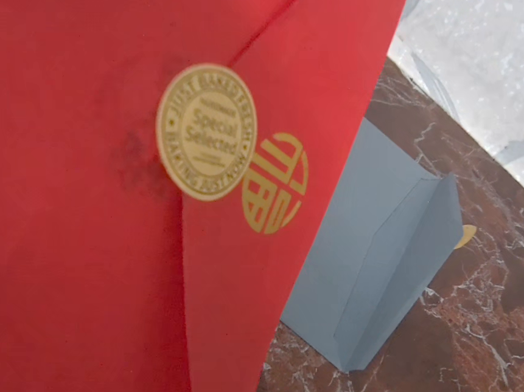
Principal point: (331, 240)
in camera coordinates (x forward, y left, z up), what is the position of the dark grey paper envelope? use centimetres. [35.5, -5.9, 1.6]
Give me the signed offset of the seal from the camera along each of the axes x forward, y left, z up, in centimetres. [8.5, 2.4, 2.5]
